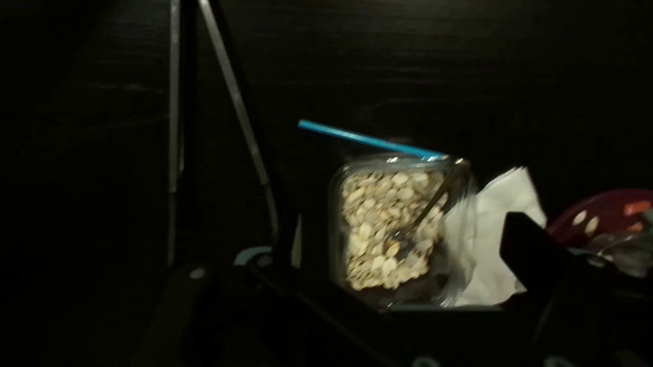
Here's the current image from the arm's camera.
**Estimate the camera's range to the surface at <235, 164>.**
39.7 cm

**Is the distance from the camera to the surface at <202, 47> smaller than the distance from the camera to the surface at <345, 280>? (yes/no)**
yes

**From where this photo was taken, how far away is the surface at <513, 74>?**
38.4 cm

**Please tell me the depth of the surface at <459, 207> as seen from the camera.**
43.4 cm

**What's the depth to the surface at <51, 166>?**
38.4 cm

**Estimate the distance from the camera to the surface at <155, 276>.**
44.2 cm

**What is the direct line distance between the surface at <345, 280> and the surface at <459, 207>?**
15.8 cm

